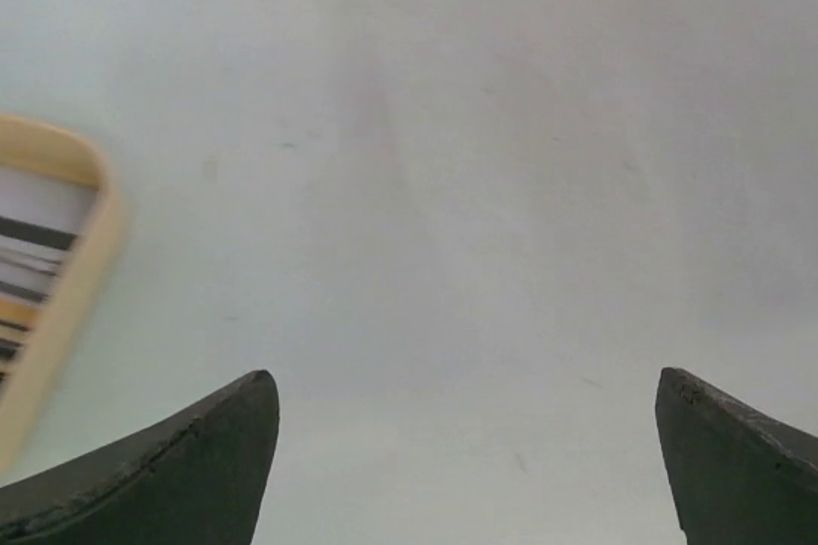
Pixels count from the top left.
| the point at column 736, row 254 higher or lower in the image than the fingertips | higher |
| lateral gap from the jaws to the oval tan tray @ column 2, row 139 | 24 cm to the left |
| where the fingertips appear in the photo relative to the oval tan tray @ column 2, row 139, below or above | below |
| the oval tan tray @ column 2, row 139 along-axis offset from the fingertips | 20 cm |
